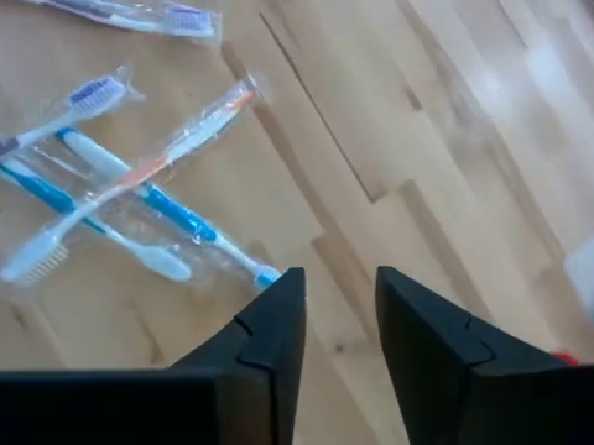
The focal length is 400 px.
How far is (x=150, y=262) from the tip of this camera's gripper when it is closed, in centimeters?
16.8

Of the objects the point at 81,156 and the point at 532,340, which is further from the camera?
the point at 532,340

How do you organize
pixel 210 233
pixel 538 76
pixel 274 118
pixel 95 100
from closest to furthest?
1. pixel 95 100
2. pixel 210 233
3. pixel 274 118
4. pixel 538 76

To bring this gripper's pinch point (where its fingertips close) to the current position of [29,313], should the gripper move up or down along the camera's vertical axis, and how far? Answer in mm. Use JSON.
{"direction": "down", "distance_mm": 34}

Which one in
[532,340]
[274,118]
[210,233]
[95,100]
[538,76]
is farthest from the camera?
[538,76]

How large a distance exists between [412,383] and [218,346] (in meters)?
0.04

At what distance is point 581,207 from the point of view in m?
0.36

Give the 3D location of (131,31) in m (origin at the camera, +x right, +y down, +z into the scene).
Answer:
(-0.111, -0.129, 0.272)

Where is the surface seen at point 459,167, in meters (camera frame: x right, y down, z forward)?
(0.136, -0.046, 0.330)

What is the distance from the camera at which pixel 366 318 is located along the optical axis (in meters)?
0.29

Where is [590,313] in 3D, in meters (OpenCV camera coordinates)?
(0.258, 0.080, 0.341)

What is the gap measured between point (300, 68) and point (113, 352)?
232mm

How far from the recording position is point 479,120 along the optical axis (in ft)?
1.13

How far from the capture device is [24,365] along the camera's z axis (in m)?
0.23

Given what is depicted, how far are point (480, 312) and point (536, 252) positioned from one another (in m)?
0.08

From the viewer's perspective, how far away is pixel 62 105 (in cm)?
25.3

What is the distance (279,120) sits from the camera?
292 millimetres

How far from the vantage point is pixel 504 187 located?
0.34m

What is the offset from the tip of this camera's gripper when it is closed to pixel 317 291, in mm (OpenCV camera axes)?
(0, 30, 170)

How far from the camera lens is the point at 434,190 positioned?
31.9 centimetres

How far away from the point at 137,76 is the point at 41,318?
16.1cm

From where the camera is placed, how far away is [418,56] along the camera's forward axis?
1.104 feet

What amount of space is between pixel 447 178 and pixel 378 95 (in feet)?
0.29

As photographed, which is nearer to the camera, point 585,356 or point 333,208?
point 333,208

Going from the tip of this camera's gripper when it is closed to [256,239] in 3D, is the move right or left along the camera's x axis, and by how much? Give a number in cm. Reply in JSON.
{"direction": "left", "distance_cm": 4.1}

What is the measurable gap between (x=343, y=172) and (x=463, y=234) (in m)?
0.11

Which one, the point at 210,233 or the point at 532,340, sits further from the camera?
the point at 532,340
